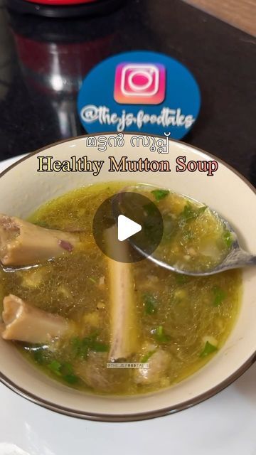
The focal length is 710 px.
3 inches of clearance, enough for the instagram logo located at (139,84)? yep
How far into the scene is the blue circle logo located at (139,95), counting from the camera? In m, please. about 0.463 metres
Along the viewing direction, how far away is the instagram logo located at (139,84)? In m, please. about 0.470 metres
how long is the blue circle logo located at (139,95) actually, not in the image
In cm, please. about 7.9 centimetres
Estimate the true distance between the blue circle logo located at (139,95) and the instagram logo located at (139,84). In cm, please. about 1.1 centimetres
